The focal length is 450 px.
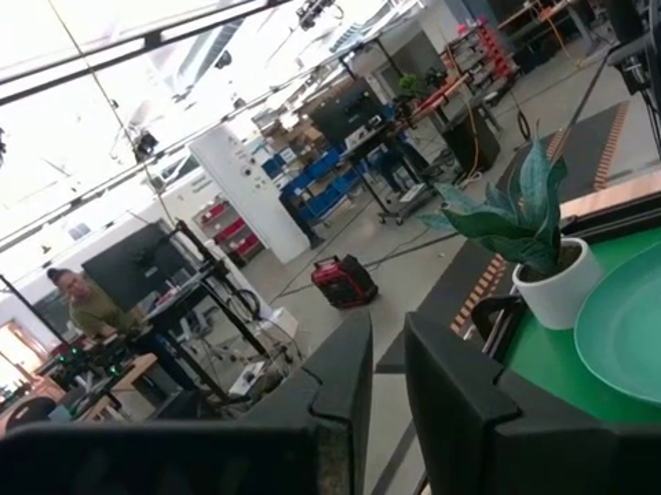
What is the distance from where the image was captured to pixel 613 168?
254.2 cm

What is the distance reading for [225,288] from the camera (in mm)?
3518

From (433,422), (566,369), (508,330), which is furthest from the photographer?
(508,330)

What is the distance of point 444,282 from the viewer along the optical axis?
2992 millimetres

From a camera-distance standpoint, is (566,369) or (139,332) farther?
(139,332)

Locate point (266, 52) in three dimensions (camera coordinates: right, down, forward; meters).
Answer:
(-0.749, -2.297, 5.296)

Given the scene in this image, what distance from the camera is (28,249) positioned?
4.494m

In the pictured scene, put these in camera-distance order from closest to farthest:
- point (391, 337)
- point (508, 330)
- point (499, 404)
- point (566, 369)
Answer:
point (499, 404) → point (566, 369) → point (508, 330) → point (391, 337)

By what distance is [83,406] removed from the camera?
2515 millimetres

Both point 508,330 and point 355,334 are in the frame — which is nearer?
point 355,334

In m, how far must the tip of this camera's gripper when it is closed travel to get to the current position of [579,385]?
0.455

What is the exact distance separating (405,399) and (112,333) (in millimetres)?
2140

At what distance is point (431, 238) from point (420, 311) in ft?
3.937

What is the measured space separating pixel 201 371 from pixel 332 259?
1.295 metres

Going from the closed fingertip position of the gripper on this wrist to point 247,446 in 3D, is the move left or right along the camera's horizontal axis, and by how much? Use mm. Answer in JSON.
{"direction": "left", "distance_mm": 21}

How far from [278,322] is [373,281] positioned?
0.853 m

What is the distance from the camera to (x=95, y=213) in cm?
480.0

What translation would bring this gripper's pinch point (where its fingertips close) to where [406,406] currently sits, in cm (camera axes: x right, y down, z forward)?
(35.4, 74.3, 200.7)

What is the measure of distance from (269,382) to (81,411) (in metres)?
1.218

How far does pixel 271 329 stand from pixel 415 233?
5.417 ft

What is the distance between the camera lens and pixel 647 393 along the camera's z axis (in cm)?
39.2

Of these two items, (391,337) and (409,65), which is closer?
(391,337)

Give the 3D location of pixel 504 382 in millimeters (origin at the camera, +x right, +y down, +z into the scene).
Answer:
(27, 21, 68)

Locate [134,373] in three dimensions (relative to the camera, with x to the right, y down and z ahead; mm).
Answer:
(-1140, 734, 2625)

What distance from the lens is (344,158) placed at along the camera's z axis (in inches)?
189.58

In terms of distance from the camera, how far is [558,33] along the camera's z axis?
201.53 inches

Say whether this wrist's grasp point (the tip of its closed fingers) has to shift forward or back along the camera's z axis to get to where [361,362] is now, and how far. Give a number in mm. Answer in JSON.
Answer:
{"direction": "back", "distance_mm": 32}
